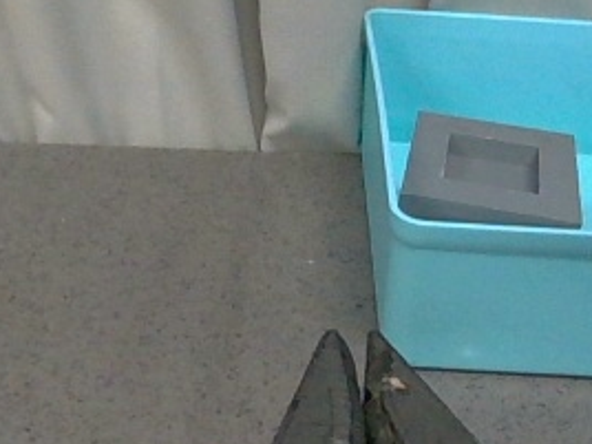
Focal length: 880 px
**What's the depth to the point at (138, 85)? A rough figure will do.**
605mm

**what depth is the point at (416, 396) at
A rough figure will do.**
88mm

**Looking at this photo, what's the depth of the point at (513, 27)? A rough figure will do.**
591mm

